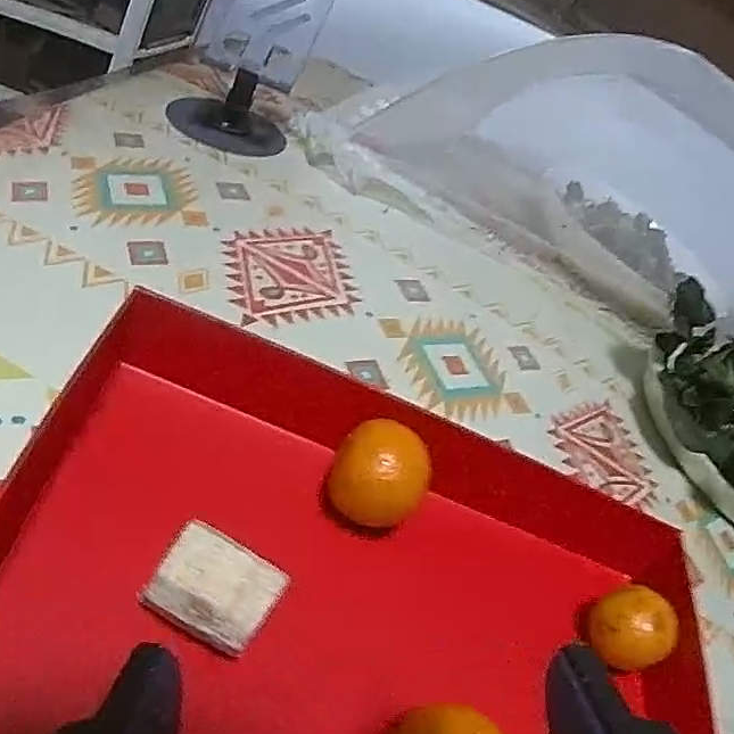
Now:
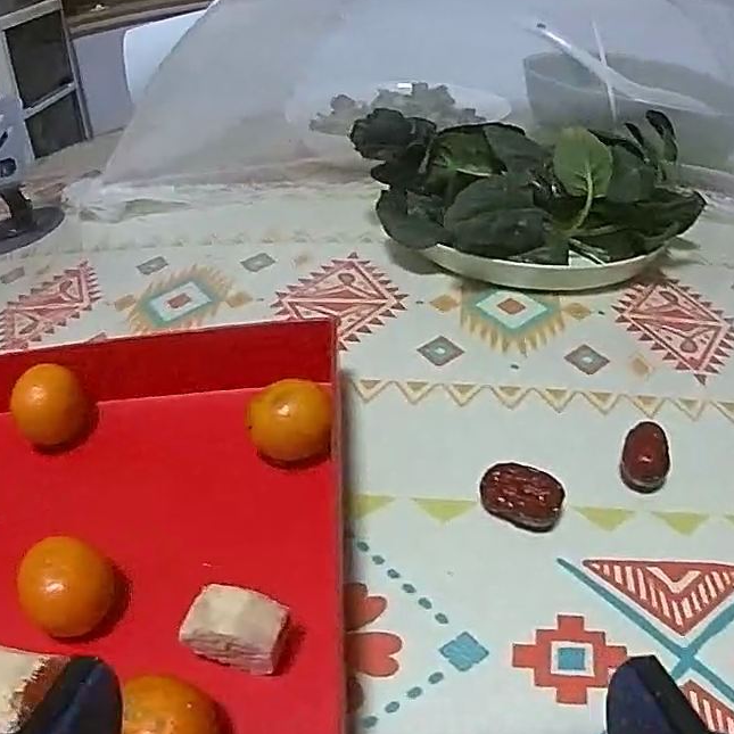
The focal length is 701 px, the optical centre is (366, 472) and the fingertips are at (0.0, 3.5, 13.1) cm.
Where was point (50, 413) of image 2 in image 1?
[399, 498]
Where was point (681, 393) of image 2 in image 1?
out of view
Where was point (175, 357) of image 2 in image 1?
[511, 482]
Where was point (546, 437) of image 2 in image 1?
out of view
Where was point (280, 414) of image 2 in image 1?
[643, 629]
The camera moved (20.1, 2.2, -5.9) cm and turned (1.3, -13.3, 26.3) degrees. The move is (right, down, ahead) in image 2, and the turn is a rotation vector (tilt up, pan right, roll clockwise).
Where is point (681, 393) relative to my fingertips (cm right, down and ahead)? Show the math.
Same point in image 1: out of view, so can't triangulate
Depth: about 30.5 cm
Right of the camera: about 14.8 cm
Down from the camera: about -3.7 cm
Offset = (right, down, depth) - fingertips = (14.8, -3.7, 30.5) - (0.0, 3.5, 13.1) = (14.8, -7.2, 17.4) cm
Is that point where the fingertips would close? no
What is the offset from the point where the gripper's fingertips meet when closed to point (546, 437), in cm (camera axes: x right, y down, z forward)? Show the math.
Same point in image 1: out of view, so can't triangulate
Depth: about 28.8 cm
Right of the camera: about 7.6 cm
Down from the camera: about -1.5 cm
Offset = (right, down, depth) - fingertips = (7.6, -1.5, 28.8) - (0.0, 3.5, 13.1) = (7.6, -5.0, 15.7) cm
Is that point where the fingertips would close? no
